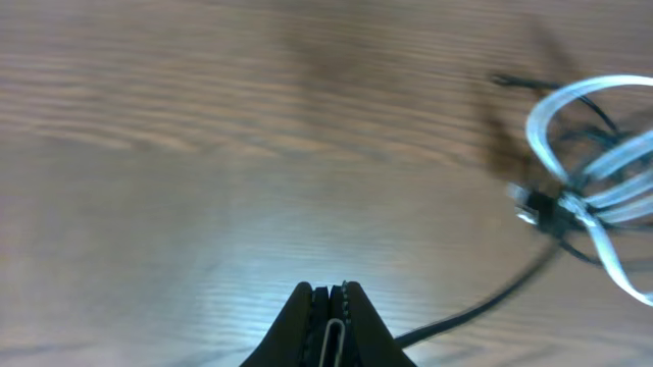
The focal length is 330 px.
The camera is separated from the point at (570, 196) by 33.8 centimetres.
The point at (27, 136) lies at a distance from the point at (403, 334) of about 40.1 centimetres.
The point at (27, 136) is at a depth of 30.2 centimetres.
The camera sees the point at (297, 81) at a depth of 32.0 centimetres.
